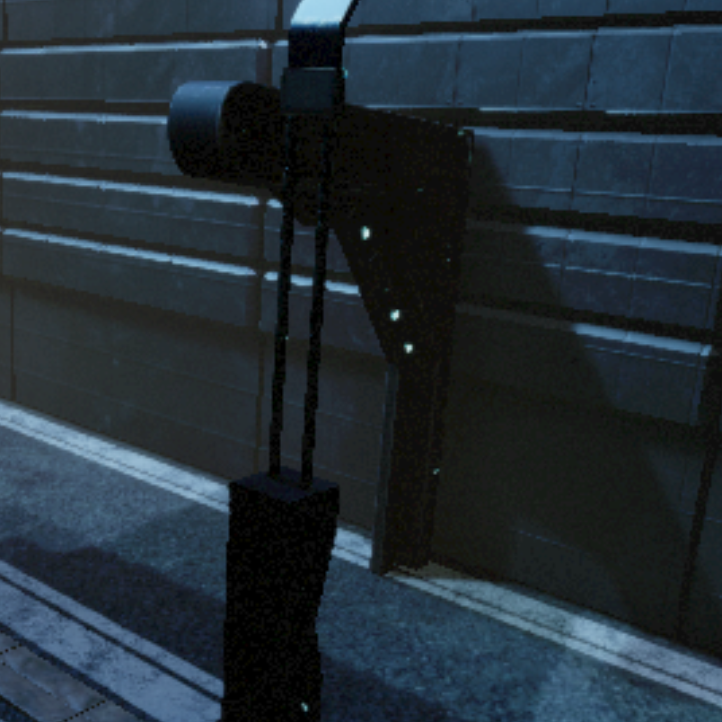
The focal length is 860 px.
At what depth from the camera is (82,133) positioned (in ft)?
43.6

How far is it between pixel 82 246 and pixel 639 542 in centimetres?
940

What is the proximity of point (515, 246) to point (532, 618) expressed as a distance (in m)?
3.94

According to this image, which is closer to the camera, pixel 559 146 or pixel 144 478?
pixel 559 146

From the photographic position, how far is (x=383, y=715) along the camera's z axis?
23.2ft

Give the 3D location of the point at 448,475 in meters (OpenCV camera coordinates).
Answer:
(1.05, 1.38, 10.13)

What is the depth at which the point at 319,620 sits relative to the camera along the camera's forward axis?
28.2ft

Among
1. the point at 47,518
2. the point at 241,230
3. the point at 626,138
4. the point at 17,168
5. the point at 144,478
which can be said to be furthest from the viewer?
the point at 17,168

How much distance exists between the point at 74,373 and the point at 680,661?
10.4 metres

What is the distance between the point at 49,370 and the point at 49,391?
38 cm

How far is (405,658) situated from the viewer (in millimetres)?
7979

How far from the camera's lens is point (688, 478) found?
840 centimetres

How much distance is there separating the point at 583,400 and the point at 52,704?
18.6 feet

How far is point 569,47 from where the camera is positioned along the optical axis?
854cm

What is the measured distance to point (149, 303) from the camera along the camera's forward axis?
1278 cm

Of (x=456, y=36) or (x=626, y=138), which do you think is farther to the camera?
(x=456, y=36)

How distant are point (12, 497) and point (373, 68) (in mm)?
7022

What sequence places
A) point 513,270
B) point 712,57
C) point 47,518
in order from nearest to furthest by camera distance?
point 712,57
point 513,270
point 47,518

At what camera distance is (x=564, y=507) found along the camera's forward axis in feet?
30.4

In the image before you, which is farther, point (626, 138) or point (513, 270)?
point (513, 270)

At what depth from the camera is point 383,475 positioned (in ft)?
31.3

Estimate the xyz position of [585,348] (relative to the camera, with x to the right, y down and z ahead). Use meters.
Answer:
(2.30, -0.10, 8.71)

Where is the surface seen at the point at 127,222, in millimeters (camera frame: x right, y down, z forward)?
(-3382, -1983, 12876)
